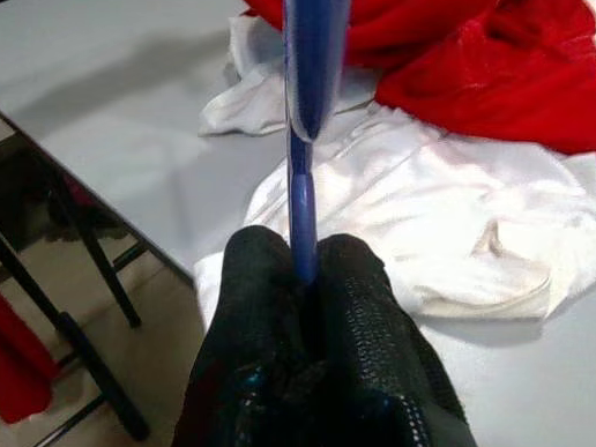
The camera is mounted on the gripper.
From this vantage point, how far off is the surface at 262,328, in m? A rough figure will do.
0.06 m
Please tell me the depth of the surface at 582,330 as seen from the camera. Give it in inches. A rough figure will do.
8 in
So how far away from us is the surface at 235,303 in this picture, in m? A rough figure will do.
0.07 m
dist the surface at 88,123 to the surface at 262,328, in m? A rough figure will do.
0.38 m
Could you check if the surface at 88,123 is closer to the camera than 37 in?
Yes
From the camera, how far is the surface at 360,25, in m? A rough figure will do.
0.28 m
